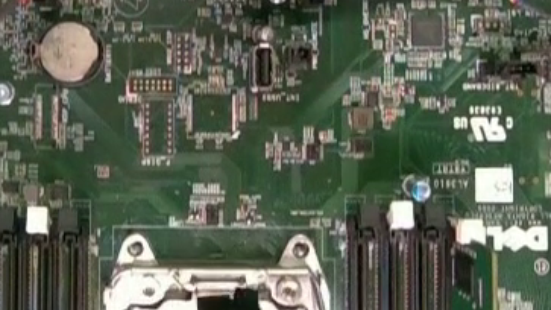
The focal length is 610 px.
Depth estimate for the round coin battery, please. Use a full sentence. Measured from the camera, the round coin battery is 203 millimeters away.
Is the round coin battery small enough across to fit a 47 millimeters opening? Yep.
